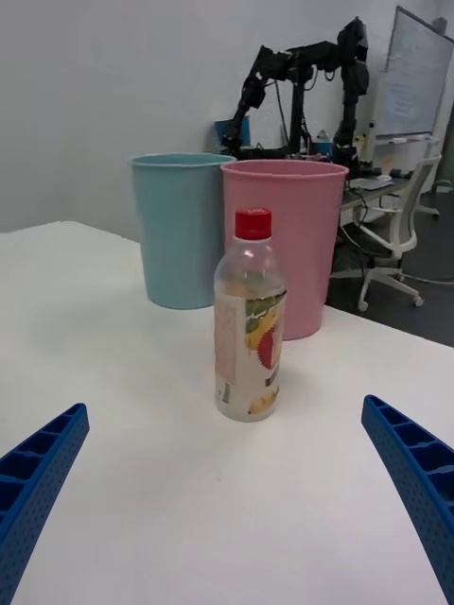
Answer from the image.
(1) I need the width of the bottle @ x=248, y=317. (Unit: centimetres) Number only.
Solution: 6.5
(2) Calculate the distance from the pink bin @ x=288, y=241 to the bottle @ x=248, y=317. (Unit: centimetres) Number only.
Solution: 15.8
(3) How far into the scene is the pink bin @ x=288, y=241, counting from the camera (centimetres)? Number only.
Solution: 44.5
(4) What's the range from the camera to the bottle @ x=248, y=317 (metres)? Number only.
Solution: 0.325
